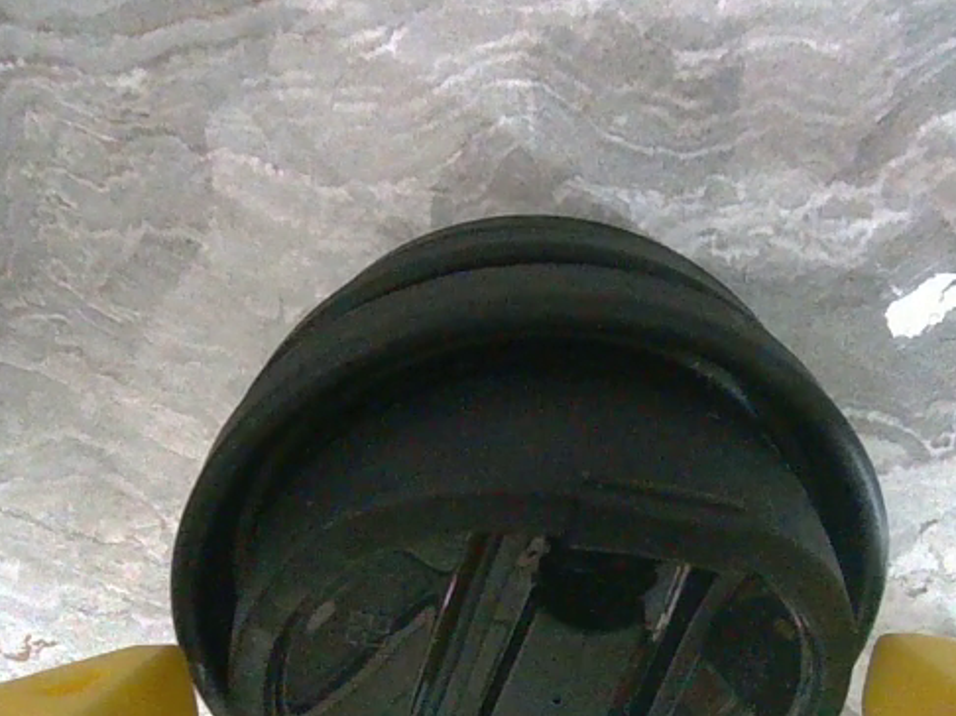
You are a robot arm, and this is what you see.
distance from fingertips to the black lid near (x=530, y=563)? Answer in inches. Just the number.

1.0

